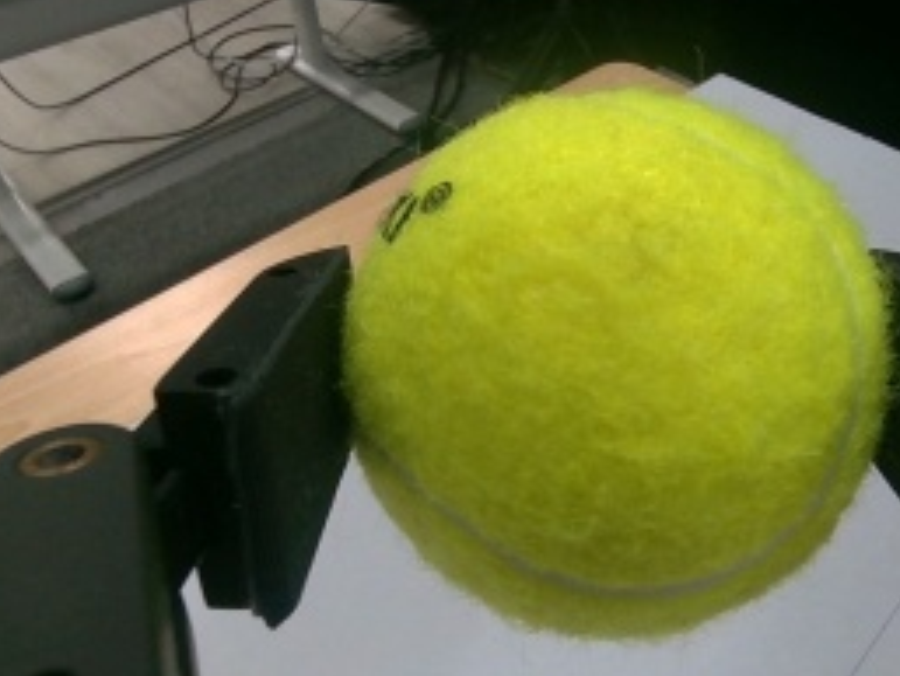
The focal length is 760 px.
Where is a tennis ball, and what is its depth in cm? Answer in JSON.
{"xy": [621, 359], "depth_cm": 8.2}
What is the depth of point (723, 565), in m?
0.088
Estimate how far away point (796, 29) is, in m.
1.302
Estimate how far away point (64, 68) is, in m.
1.971
